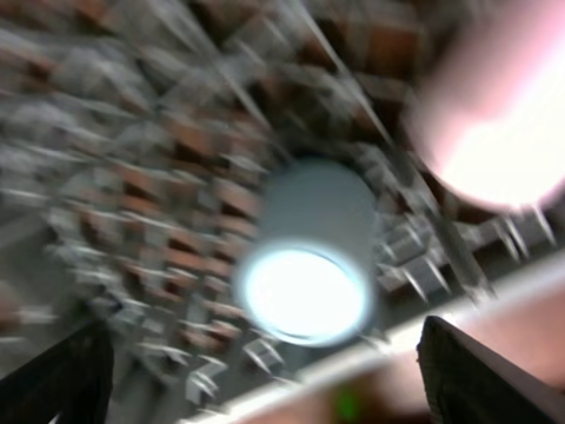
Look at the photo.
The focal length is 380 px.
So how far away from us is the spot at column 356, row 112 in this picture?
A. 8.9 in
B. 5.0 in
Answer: A
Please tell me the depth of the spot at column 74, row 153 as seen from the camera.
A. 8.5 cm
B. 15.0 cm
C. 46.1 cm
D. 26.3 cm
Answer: D
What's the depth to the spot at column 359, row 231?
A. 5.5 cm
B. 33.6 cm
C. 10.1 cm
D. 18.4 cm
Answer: D
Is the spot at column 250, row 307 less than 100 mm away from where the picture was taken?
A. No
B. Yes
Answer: A
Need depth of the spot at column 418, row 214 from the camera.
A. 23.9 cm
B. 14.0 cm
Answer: A
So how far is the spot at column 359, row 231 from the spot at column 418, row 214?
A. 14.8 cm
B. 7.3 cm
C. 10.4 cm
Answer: B
